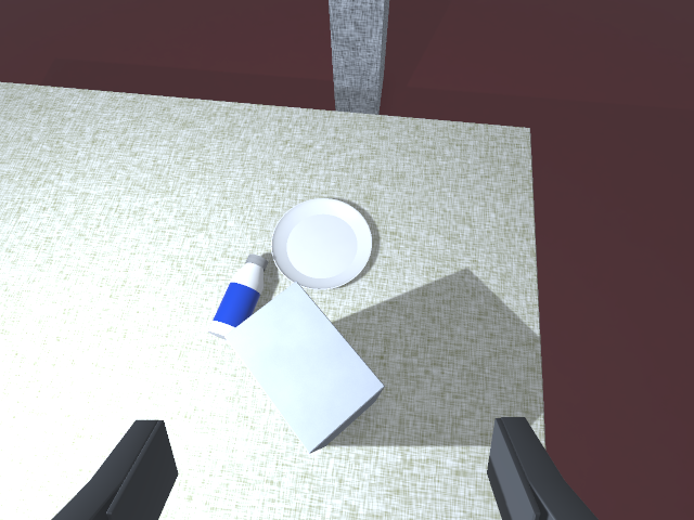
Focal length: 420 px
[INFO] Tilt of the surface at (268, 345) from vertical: 90°
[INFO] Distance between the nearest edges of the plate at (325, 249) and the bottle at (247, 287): 0.9 cm
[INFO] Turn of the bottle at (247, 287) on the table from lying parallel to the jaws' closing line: 72°
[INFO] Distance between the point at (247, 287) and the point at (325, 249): 13.3 cm
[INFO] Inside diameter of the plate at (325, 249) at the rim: 14.9 cm
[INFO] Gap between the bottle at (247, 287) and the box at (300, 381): 4.6 cm
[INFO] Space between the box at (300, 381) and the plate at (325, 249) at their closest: 5.3 cm
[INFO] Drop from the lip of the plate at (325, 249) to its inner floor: 1.2 cm
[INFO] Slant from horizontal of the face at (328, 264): 0°
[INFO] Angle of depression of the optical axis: 67°
